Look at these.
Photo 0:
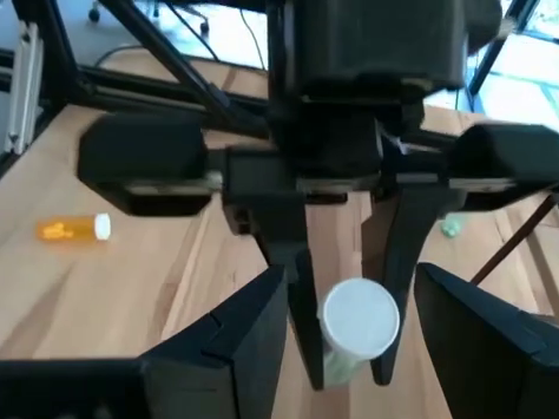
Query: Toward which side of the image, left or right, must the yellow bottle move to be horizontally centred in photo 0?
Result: right
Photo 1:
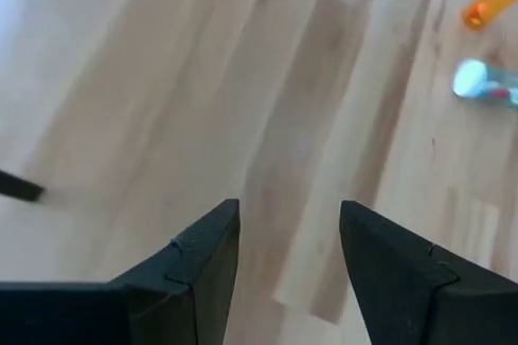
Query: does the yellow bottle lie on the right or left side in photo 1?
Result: right
